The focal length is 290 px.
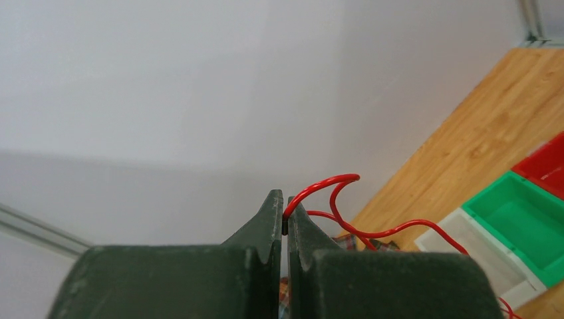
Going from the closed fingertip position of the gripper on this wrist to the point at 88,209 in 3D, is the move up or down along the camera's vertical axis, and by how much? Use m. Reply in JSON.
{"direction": "down", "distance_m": 0.078}

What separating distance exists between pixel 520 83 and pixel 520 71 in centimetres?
4.9

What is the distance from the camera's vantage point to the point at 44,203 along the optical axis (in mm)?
547

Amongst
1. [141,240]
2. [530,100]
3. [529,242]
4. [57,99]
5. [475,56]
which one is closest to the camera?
[57,99]

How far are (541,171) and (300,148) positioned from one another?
0.512 metres

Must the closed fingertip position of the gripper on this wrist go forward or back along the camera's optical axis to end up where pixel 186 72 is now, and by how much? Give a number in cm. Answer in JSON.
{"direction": "forward", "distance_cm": 40.9}

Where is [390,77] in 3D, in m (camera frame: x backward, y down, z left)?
(-0.737, -0.219, -0.265)

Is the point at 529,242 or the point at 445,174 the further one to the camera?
the point at 445,174

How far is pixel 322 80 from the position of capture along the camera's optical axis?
26.47 inches

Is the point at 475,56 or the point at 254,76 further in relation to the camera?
the point at 475,56

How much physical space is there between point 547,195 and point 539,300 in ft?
0.608

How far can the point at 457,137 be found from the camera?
79.5 centimetres

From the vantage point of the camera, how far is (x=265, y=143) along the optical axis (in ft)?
2.227

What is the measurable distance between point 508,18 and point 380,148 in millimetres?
524

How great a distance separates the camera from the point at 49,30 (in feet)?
1.510

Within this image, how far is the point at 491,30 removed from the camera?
805 mm

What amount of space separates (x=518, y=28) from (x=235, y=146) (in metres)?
0.897

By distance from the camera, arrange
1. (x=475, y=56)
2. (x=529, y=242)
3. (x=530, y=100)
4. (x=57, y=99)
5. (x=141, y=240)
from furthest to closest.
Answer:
(x=475, y=56) → (x=530, y=100) → (x=141, y=240) → (x=529, y=242) → (x=57, y=99)

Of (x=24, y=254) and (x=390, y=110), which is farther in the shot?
(x=390, y=110)

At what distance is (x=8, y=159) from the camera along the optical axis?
0.500 meters

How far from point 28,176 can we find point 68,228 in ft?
0.418

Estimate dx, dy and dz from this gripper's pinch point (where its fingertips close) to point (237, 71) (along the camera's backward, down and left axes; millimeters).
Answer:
(-444, -207, 103)

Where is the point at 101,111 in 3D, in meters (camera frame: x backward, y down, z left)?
(-0.528, -0.094, 0.345)

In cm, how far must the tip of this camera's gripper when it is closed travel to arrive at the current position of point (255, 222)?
5.0

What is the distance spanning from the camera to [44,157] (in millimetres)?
519

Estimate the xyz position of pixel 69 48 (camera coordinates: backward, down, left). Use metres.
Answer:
(-0.477, -0.191, 0.366)

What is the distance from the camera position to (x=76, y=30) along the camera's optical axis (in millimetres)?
473
